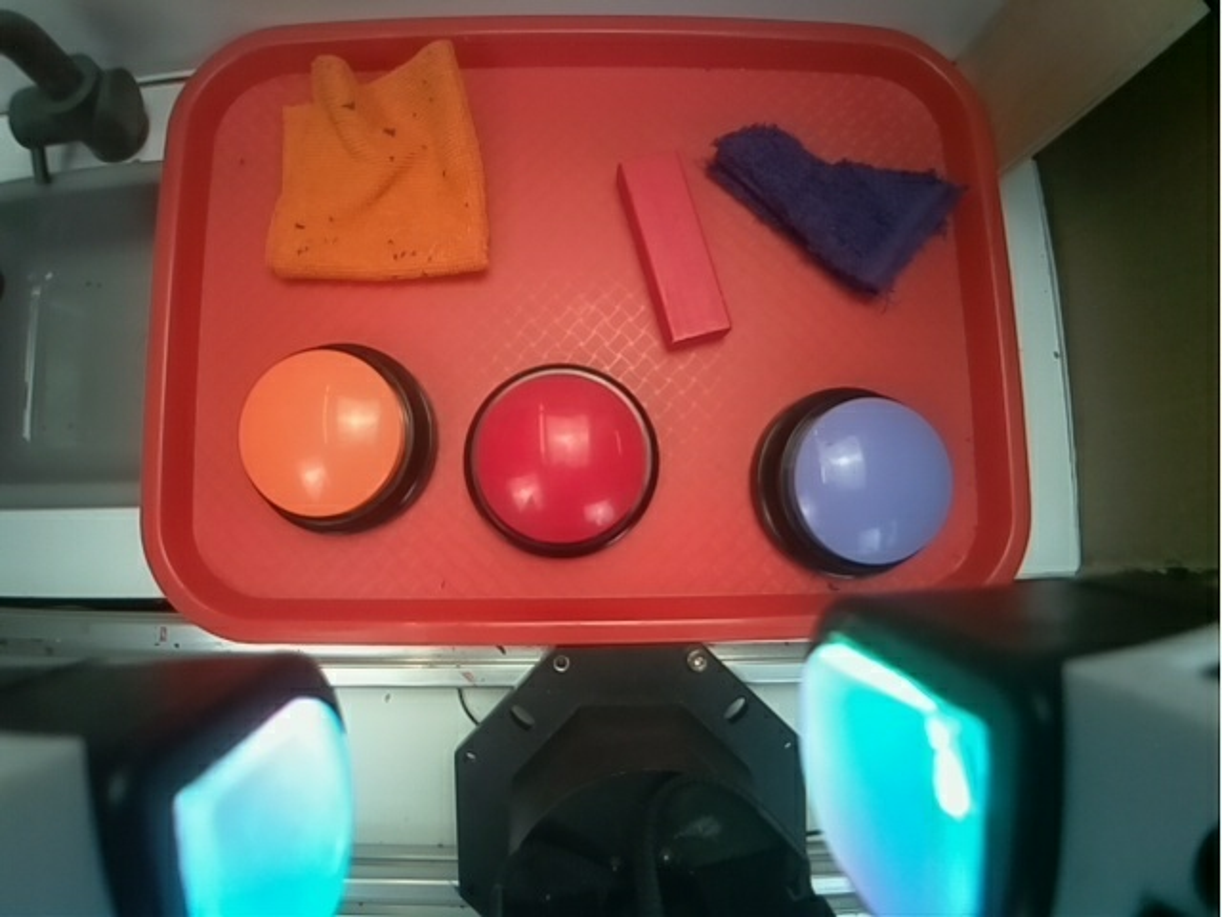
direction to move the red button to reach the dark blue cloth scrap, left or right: right
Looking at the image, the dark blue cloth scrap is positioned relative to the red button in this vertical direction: up.
